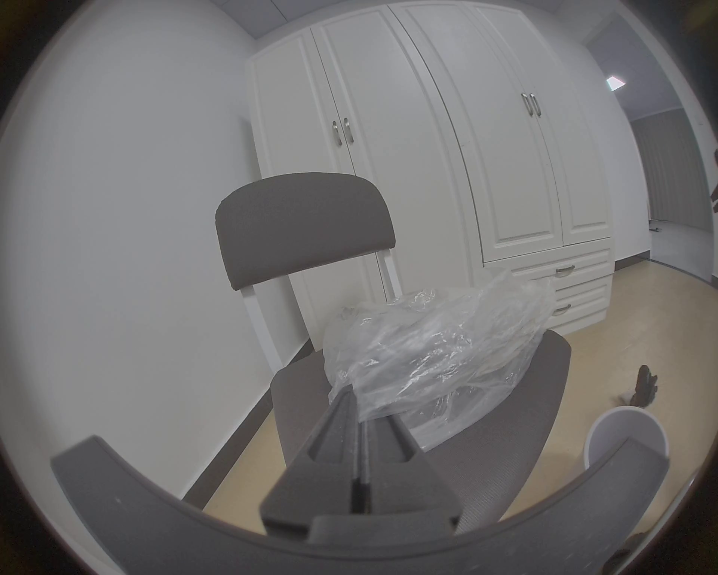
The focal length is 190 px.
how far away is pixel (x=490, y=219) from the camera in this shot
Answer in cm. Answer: 60.8 centimeters
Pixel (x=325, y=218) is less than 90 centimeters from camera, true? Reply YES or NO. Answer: YES
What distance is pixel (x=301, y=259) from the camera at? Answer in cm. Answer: 36.2 centimeters
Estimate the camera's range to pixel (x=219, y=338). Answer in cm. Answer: 64.2 centimeters
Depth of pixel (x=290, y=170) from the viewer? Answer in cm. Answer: 68.9 centimeters
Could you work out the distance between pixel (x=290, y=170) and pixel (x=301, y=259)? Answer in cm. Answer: 56.1 centimeters
